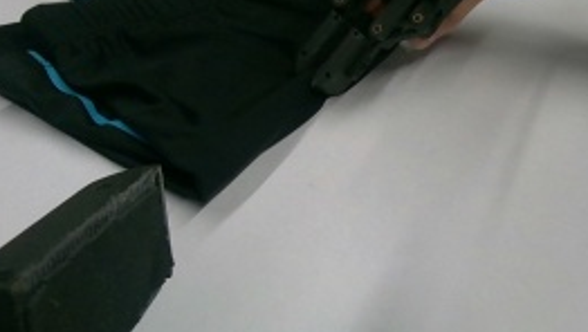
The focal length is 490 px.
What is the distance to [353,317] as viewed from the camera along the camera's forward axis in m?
0.194

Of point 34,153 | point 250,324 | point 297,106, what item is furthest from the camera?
point 297,106

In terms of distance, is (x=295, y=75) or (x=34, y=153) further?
(x=295, y=75)

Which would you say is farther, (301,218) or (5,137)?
(5,137)

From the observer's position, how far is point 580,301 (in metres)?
0.203

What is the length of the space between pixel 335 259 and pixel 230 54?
0.140 meters

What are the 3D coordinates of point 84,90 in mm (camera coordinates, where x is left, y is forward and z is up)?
(102, 255, 37)

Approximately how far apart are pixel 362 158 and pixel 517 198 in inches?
3.34

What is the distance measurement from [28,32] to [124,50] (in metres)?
0.046

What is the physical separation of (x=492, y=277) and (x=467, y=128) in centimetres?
10.2

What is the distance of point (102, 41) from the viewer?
0.899ft

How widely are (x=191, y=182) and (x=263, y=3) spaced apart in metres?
0.151

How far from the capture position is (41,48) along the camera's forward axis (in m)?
0.267

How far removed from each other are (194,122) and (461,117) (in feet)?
0.513

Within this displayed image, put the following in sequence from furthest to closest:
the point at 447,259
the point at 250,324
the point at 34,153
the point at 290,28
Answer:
1. the point at 290,28
2. the point at 34,153
3. the point at 447,259
4. the point at 250,324

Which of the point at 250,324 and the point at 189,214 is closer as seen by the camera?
the point at 250,324

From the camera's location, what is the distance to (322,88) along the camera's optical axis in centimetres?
27.2

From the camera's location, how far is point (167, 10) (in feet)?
0.986

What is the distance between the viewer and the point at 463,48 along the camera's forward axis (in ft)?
1.138

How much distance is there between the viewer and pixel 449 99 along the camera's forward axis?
11.80 inches

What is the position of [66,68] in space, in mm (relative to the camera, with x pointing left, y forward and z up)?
(114, 262, 50)

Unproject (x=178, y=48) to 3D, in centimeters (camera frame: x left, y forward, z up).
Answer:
(6.4, 28.5, 6.7)

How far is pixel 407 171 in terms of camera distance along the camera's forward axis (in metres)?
0.252
